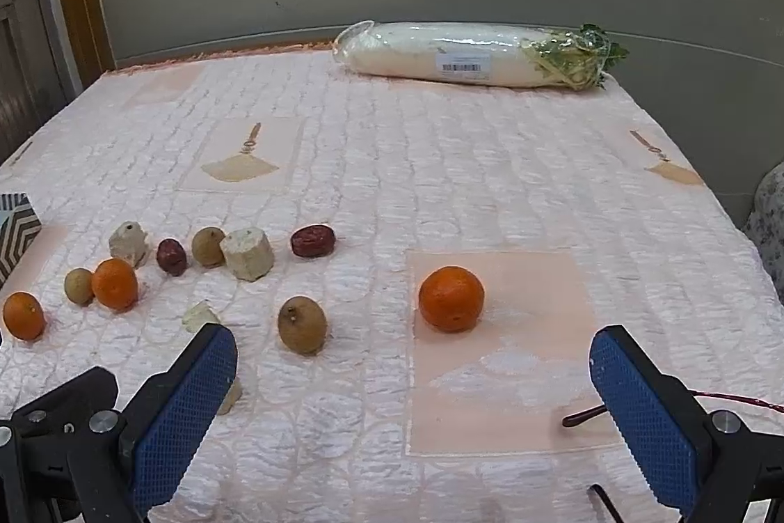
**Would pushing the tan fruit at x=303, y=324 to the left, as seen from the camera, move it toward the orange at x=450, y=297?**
no

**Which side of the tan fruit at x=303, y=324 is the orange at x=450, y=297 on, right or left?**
right

